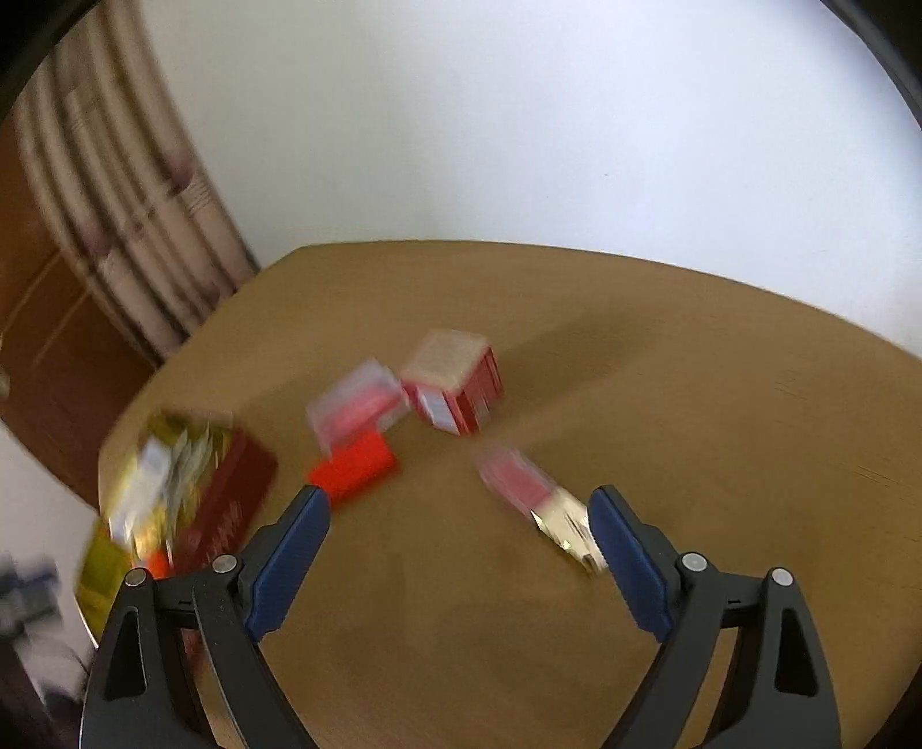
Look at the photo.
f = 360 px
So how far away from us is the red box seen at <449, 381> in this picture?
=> About 215 mm.
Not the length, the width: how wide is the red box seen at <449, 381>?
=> About 63 mm.
